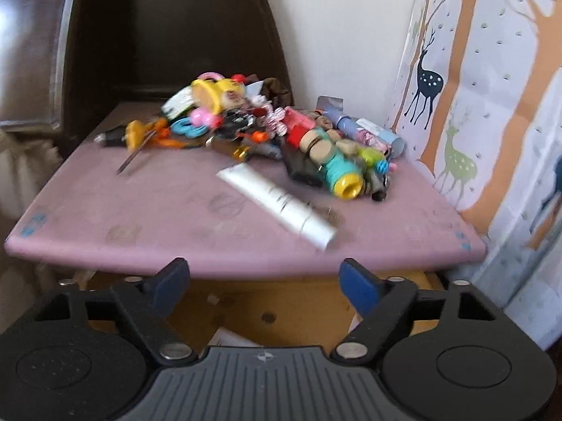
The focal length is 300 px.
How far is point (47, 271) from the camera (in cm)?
28.4
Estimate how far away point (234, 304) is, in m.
0.396
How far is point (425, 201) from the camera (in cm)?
32.7
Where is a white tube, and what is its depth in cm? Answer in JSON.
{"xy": [297, 215], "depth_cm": 24.7}
